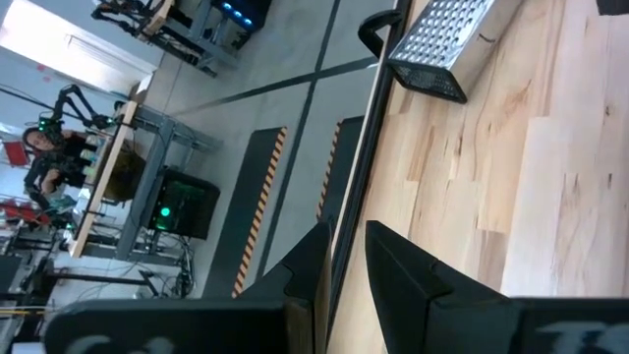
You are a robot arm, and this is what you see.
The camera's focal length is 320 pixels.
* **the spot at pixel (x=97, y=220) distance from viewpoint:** 268.9 centimetres
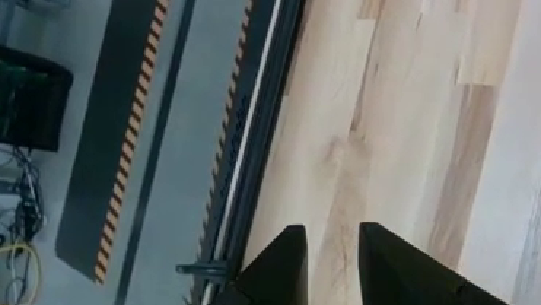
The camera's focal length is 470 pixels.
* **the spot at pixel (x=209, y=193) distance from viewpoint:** 187.7 centimetres
